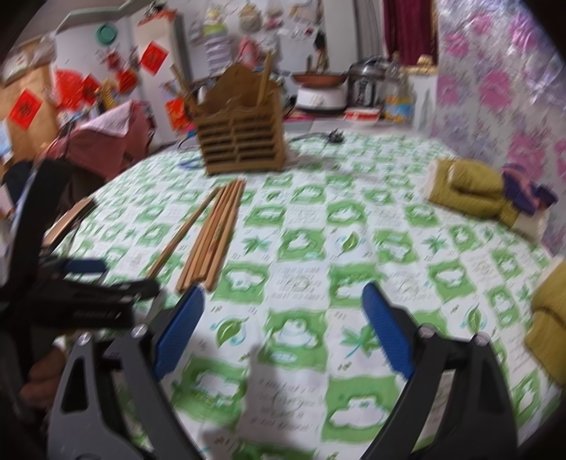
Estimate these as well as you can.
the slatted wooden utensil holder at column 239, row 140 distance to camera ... 33.9cm.
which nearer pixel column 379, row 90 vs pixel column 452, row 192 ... Pixel column 452, row 192.
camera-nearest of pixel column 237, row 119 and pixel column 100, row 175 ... Pixel column 237, row 119.
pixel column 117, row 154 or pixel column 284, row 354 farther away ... Pixel column 117, row 154.
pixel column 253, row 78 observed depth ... 31.7cm.
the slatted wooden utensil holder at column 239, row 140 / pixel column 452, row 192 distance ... 33.3cm.
